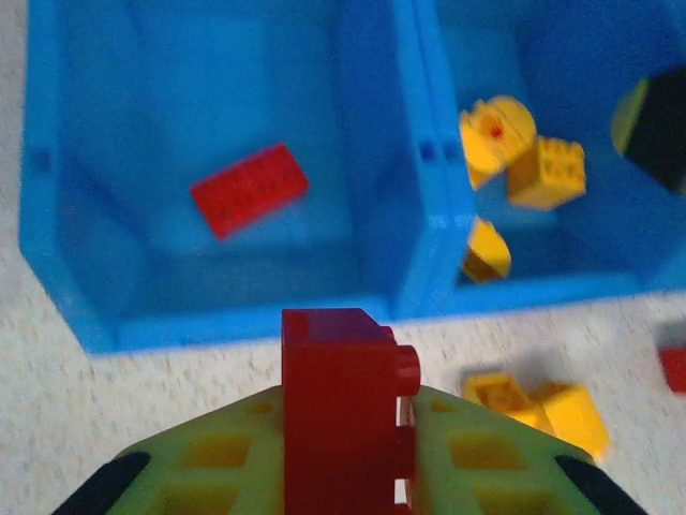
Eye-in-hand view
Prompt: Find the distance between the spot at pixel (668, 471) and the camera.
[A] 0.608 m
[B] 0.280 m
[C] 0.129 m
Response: B

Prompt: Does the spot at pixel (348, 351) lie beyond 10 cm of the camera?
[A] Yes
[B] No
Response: B

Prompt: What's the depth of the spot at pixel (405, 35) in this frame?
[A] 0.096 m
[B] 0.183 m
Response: B

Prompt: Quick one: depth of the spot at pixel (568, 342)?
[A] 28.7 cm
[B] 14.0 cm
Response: A

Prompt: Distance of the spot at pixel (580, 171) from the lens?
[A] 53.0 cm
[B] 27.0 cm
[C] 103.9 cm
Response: B

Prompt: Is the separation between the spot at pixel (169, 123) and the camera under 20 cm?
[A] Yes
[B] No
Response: B

